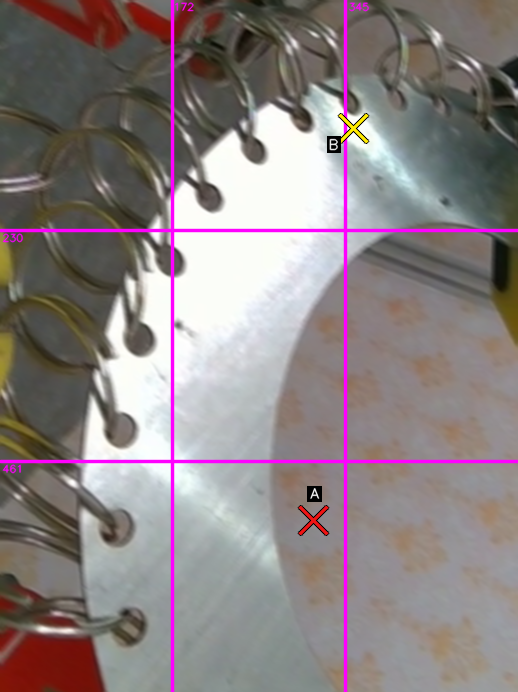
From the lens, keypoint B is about 11 cm away.
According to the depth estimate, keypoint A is 68 cm from the camera.
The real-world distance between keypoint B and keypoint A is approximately 60 cm.
